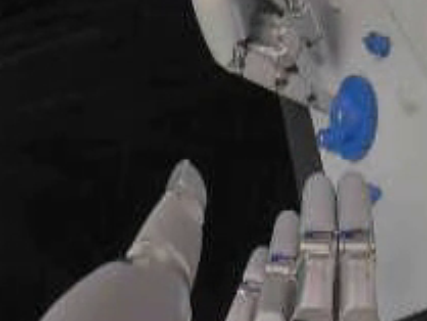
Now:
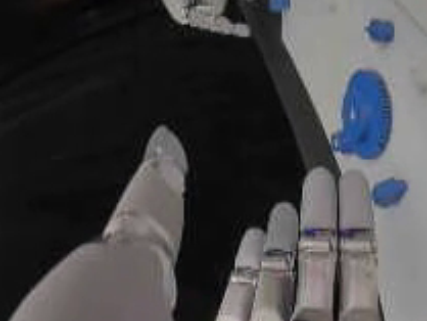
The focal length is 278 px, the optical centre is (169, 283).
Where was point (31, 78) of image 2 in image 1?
[26, 18]
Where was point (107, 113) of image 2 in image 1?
[100, 65]
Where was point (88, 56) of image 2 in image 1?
[88, 2]
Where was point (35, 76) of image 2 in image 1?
[31, 16]
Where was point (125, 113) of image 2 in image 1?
[119, 68]
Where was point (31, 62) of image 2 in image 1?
[28, 0]
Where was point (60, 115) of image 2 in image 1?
[52, 60]
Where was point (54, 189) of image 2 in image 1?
[39, 135]
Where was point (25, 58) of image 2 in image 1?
out of view
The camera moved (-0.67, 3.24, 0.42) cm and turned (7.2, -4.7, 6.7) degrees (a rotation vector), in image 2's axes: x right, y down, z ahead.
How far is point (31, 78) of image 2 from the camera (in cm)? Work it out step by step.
Match in image 1: (26, 18)
Lens distortion: too large to triangulate
Depth ≈ 136.7 cm
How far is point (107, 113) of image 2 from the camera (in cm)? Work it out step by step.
Match in image 1: (100, 65)
Lens distortion: too large to triangulate
Depth ≈ 129.5 cm
